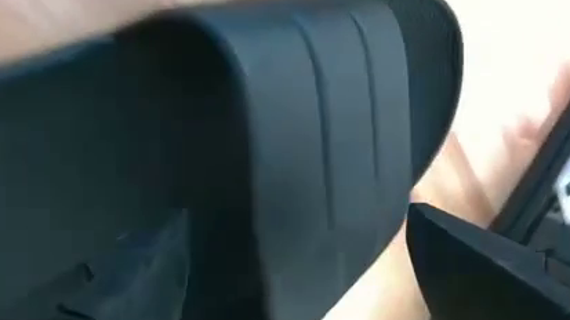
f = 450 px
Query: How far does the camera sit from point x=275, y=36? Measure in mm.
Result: 135 millimeters.
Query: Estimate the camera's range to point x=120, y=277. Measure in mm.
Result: 67 millimeters.
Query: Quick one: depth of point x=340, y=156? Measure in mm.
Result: 163 millimeters.
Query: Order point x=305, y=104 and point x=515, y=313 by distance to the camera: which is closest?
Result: Point x=515, y=313.
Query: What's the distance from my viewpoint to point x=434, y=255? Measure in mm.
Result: 96 millimeters.
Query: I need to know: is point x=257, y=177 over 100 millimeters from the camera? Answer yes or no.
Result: Yes.
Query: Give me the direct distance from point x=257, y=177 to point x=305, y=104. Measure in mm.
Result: 29 millimeters.
